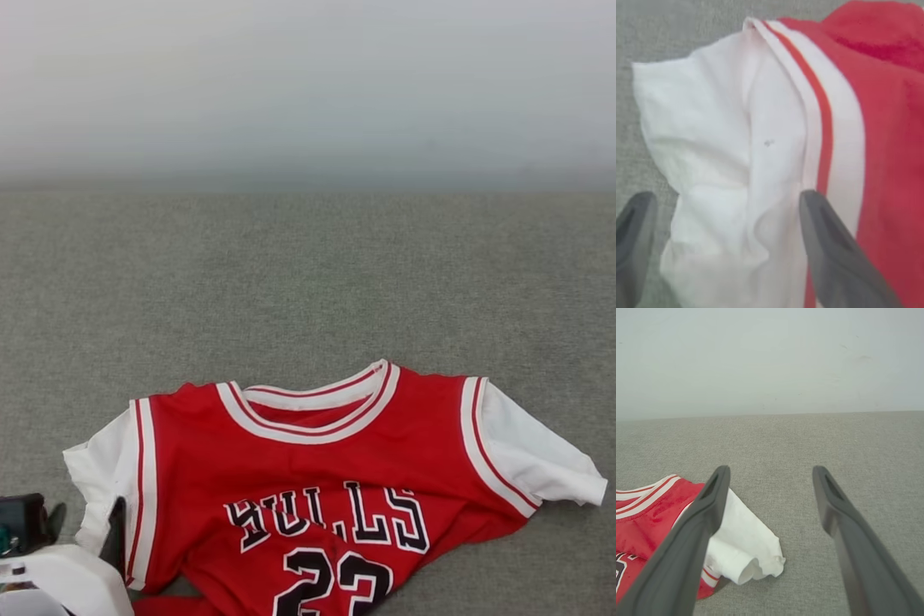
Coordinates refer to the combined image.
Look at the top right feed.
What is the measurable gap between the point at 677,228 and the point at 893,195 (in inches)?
2.94

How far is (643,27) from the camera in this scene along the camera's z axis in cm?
18.4

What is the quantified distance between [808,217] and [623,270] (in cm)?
4.6

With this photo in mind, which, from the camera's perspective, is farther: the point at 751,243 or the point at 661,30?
the point at 661,30

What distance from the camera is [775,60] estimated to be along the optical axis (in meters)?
0.145

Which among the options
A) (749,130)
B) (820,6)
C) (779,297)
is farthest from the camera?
(820,6)

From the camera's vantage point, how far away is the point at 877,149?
127mm

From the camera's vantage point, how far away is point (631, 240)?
8.0 cm

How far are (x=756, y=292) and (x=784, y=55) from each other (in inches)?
3.44

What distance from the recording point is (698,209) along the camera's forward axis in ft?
0.389

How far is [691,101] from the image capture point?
131 millimetres

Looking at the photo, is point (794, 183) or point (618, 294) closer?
point (618, 294)

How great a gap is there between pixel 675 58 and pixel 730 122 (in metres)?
0.066

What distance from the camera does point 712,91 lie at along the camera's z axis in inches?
5.24

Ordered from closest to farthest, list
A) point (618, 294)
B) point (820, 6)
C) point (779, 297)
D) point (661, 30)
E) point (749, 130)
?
point (618, 294)
point (779, 297)
point (749, 130)
point (661, 30)
point (820, 6)

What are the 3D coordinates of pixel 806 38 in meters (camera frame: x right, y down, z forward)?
(0.014, -0.047, 0.155)

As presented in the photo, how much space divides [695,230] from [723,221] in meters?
0.010

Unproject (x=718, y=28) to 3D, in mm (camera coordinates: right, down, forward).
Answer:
(-27, -64, 191)

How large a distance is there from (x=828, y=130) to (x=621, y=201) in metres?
0.082

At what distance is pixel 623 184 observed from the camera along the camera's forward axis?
141 mm

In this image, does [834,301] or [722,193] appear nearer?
[834,301]

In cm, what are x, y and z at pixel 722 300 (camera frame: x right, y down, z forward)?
(-1.4, 4.4, 10.8)

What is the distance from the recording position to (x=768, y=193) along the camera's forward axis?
0.116 m
